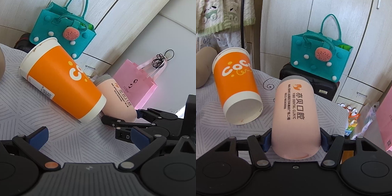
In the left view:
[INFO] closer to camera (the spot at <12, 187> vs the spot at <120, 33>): The spot at <12, 187>
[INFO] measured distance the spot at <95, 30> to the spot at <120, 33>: 20.5 centimeters
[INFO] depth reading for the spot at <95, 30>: 78.3 centimeters
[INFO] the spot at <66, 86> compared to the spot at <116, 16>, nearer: The spot at <66, 86>
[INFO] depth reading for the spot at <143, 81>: 75.6 centimeters
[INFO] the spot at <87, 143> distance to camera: 20.4 centimeters
